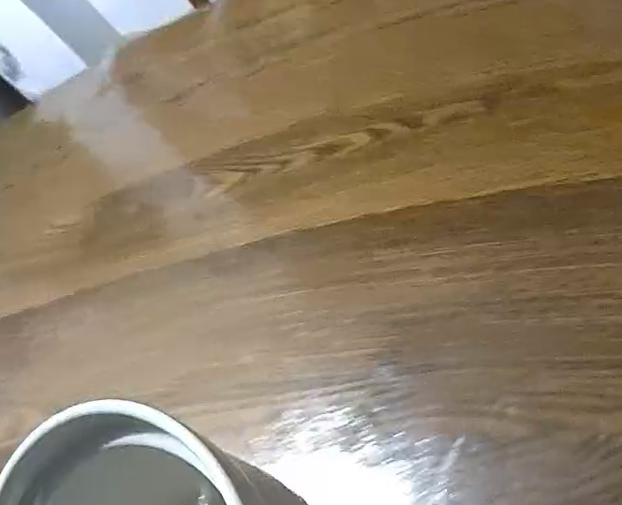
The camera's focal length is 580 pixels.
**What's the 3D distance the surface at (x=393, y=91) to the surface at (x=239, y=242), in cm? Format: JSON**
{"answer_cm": 11.2}

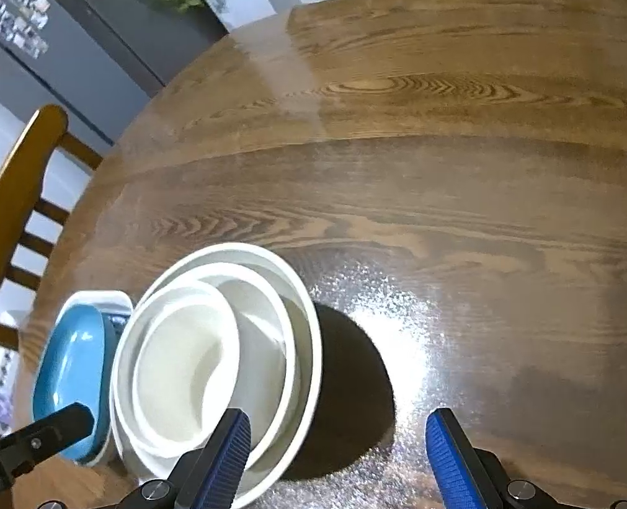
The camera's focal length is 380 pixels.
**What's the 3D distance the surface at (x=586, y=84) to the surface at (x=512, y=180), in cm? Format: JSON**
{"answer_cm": 12.7}

